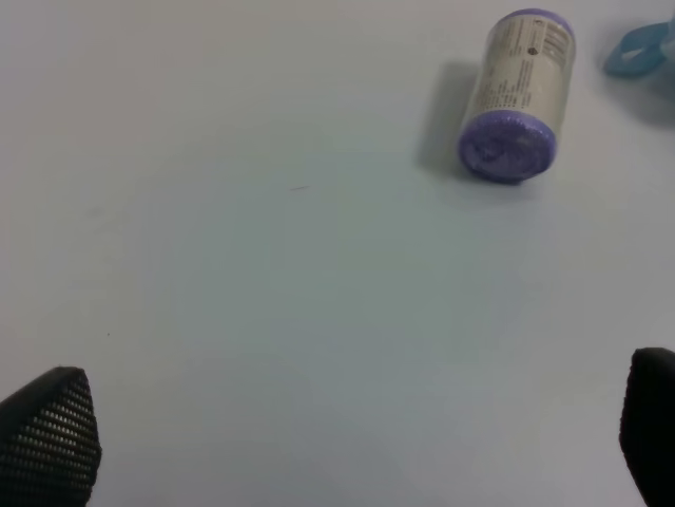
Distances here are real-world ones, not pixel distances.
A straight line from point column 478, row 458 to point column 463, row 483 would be 1.6 centimeters long.
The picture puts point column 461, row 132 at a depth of 43.0 centimeters.
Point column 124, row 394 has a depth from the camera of 37.9 centimeters.
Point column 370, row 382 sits 37.9 centimeters from the camera.
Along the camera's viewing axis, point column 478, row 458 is 35.3 centimeters out.
